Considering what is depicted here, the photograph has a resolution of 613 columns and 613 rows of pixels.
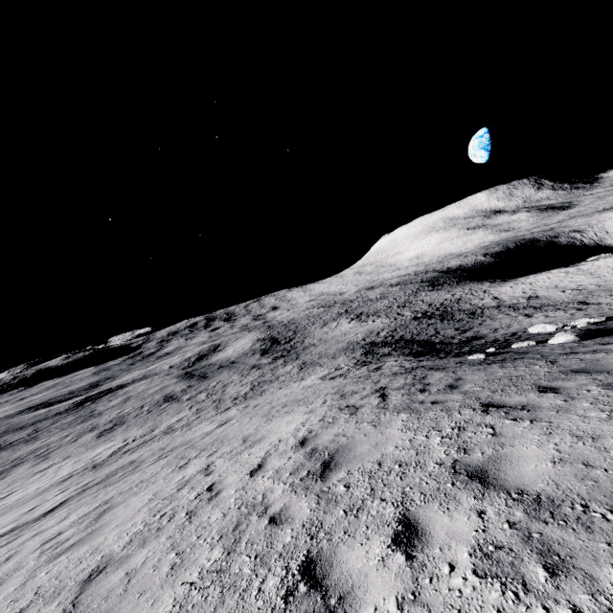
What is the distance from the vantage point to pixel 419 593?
2463 millimetres

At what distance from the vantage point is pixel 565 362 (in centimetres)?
692

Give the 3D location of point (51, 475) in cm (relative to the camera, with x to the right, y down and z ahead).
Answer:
(-1770, 1172, 2125)

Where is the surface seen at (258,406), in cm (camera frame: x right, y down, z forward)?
(-297, 615, 1883)

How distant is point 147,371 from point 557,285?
83.3 metres

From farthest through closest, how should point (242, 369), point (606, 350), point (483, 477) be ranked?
1. point (242, 369)
2. point (606, 350)
3. point (483, 477)

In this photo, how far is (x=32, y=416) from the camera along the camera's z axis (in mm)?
55094

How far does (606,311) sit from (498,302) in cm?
2101

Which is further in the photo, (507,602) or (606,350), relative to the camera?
(606,350)

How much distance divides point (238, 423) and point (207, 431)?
304 centimetres

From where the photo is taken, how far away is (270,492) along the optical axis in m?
5.21

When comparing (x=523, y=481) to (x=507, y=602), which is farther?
(x=523, y=481)

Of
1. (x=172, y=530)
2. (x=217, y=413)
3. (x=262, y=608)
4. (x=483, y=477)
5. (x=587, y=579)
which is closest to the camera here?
(x=587, y=579)

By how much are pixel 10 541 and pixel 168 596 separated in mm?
9778

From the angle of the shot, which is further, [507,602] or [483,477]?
[483,477]

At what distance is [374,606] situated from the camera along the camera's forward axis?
98.4 inches

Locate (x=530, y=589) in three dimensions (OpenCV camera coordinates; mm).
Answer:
(1582, 2002, 2168)

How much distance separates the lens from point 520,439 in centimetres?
404

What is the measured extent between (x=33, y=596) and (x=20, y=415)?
8893 cm

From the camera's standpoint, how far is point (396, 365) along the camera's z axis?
59.9 feet

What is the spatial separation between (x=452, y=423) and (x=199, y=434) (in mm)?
14503

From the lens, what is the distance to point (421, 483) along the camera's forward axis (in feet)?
12.8

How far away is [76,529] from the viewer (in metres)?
7.59
